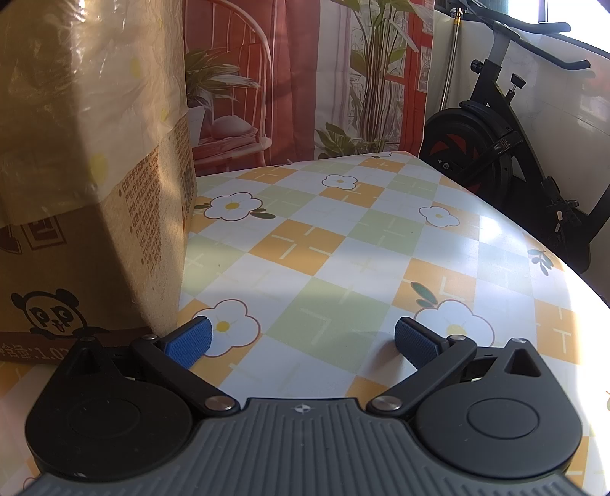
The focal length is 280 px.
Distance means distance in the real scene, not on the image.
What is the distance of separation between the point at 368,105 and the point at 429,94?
0.643 m

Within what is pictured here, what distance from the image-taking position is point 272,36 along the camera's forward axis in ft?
1.492

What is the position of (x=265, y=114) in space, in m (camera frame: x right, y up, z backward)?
(-0.080, 0.293, -0.557)

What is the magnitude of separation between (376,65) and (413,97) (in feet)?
0.551

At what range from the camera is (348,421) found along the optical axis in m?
0.050

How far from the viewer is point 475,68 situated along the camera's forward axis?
707 millimetres

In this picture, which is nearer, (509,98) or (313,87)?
(313,87)

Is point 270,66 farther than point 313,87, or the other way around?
point 313,87

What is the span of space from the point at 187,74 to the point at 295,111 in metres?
0.257

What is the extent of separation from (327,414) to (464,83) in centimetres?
145.1

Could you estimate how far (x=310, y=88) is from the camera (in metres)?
0.570

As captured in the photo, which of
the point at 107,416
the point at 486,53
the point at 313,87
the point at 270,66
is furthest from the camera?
the point at 486,53

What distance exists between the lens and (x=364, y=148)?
2.371ft

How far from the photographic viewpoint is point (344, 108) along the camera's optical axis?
0.635 meters

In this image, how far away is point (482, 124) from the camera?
0.763 m

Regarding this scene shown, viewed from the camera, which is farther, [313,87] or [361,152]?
[361,152]

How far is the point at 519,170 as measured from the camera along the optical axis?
727mm

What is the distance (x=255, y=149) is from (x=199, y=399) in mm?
597

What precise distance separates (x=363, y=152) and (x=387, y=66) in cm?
25.4

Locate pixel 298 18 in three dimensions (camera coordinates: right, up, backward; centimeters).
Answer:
(-0.8, 48.7, -44.7)

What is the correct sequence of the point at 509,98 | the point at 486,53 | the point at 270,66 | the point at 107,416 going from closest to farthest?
the point at 107,416 < the point at 270,66 < the point at 509,98 < the point at 486,53

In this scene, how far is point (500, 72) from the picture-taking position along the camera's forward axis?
0.666 m

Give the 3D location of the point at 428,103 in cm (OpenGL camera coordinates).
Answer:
(56.6, 66.4, -106.4)
